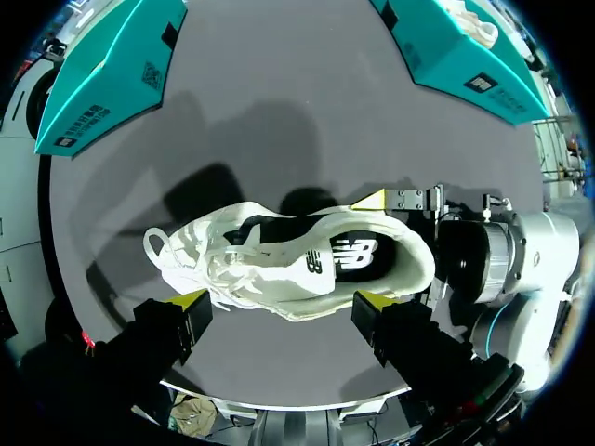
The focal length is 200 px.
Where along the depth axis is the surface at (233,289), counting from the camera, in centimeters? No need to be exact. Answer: About 17 centimeters from the camera.
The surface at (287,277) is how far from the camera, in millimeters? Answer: The depth is 162 millimeters.
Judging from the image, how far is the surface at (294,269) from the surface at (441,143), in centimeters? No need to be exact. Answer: My estimate is 28 centimeters.
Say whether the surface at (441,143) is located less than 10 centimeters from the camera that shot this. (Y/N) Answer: N
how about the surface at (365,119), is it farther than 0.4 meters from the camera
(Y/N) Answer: N
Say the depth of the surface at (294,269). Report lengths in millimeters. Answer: Approximately 160 millimeters.
